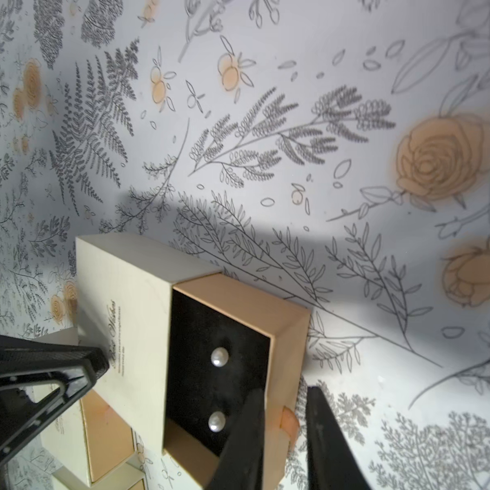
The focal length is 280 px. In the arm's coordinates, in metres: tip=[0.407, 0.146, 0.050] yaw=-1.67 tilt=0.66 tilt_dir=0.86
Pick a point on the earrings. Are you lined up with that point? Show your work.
Earrings: pixel (220, 358)
Spot straight below the gripper: (327, 357)
Error right in the picture ≈ -0.043 m
Error up in the picture ≈ -0.002 m
Picture right, in the arm's axes = (cos(yaw), sin(yaw)) = (cos(-1.67), sin(-1.67)) = (-0.099, -0.995)
Picture up, in the arm's axes = (-sin(yaw), cos(yaw)) = (0.995, -0.099)
Move = error right × picture right + error up × picture up = -0.043 × (-0.099, -0.995) + (-0.002) × (0.995, -0.099) = (0.002, 0.043) m
Goal = tip + move = (0.407, 0.146) + (0.002, 0.043) = (0.409, 0.189) m
Distance to move = √(0.002² + 0.043²) = 0.043 m
Lined up (within 0.02 m)? 0.043 ≥ 0.02, so no
